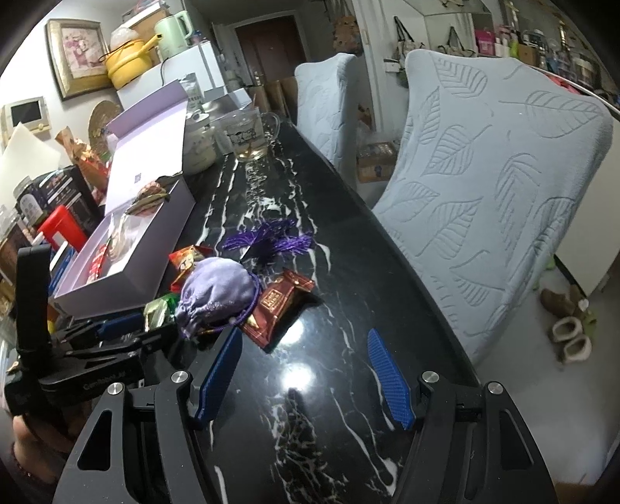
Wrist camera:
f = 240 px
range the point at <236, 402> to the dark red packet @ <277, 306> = 3.2 in.
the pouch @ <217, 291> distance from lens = 7.1 in.
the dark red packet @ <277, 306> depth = 7.2 in.
